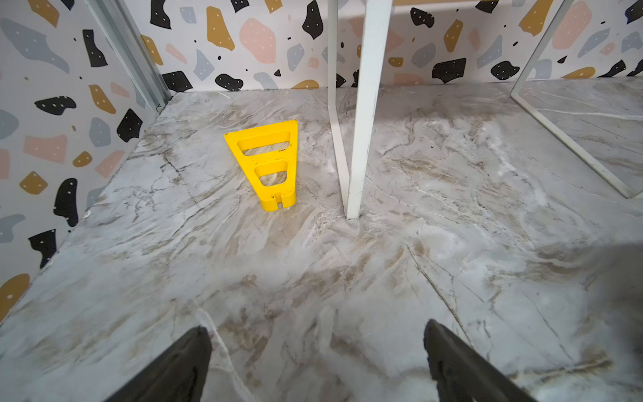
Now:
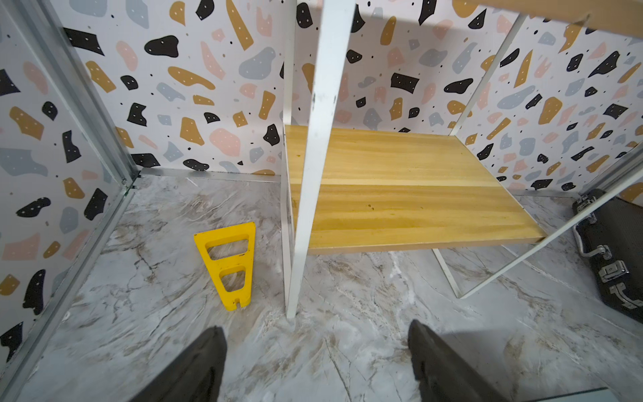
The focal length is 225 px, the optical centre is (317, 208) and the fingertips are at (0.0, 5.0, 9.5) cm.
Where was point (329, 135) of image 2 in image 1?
out of view
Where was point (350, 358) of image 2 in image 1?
[451, 272]
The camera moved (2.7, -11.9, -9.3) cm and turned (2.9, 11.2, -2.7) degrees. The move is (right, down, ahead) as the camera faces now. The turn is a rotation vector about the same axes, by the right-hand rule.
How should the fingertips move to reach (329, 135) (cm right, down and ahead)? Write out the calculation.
Same point in image 1: out of view, so can't triangulate
Depth by eye: about 11.5 cm
Right of the camera: about 0.6 cm
Down from the camera: about -3.5 cm
Offset = (right, down, depth) - fingertips = (0.6, -3.5, 11.5) - (0.0, 5.0, 9.5) = (0.6, -8.5, 2.0) cm
Is that point where the fingertips would close? no
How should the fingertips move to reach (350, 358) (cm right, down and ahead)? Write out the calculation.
Same point in image 1: (451, 272)
Lens distortion: small, but non-square pixels can throw off triangulation
Depth by eye: about 29.1 cm
Right of the camera: about 4.2 cm
Down from the camera: about 18.1 cm
Offset = (right, down, depth) - fingertips = (4.2, 18.1, 29.1) - (0.0, 5.0, 9.5) = (4.2, 13.1, 19.6) cm
Is that point where the fingertips would close? no
